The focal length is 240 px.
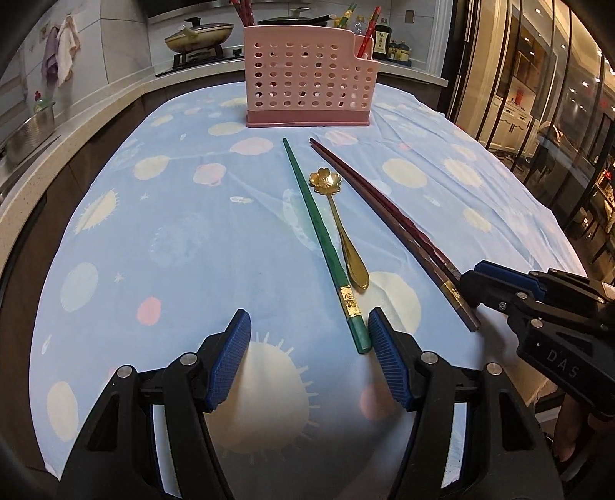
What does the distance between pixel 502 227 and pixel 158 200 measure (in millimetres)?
343

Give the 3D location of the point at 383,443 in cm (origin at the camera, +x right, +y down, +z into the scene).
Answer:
(3.6, 9.3, 8.1)

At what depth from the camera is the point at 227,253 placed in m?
0.150

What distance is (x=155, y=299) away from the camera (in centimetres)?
12.4

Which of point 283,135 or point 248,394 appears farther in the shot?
point 283,135

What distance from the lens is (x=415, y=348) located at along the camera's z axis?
82 millimetres

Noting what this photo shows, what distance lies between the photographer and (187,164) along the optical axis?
0.726 ft

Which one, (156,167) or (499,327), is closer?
(499,327)

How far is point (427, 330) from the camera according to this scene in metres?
0.122

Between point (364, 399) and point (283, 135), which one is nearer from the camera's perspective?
point (364, 399)

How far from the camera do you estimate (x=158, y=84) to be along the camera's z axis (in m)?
0.545

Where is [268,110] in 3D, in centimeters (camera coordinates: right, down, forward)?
(-5.2, -18.6, 27.3)

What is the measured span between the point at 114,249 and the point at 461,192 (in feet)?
1.131

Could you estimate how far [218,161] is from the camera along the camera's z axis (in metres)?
0.224

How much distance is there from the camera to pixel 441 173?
242 millimetres

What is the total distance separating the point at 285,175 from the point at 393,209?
0.101 metres

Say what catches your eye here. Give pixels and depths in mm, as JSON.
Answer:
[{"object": "green chopstick", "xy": [325, 246], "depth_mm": 158}, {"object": "blue spotted tablecloth", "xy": [185, 231], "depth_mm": 161}, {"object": "pink utensil basket", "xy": [309, 92], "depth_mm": 262}, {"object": "gold spoon", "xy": [340, 227], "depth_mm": 170}]

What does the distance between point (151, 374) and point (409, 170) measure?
27.6 cm
